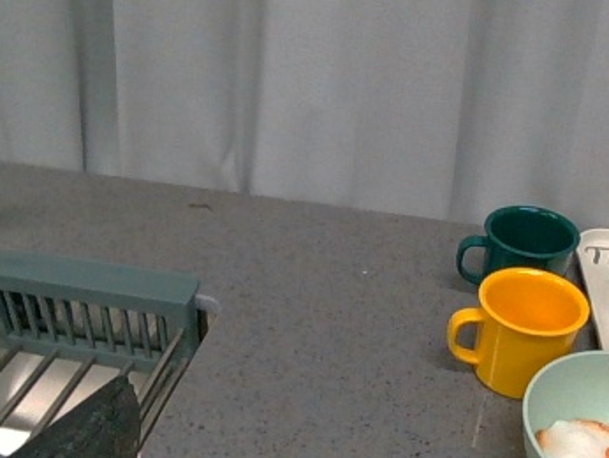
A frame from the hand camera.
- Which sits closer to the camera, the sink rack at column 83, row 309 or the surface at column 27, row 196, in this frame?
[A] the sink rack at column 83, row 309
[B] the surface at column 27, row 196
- A
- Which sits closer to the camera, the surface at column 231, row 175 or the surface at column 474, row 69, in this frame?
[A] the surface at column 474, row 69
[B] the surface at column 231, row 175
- A
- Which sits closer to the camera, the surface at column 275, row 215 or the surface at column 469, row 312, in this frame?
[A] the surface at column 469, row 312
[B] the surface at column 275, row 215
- A
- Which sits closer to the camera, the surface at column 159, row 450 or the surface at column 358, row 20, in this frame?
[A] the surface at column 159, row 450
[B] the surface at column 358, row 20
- A
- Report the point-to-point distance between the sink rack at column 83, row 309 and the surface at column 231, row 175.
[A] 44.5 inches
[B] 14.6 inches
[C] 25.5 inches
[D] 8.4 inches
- D
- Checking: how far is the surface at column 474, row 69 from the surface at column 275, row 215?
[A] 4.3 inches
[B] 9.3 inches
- B
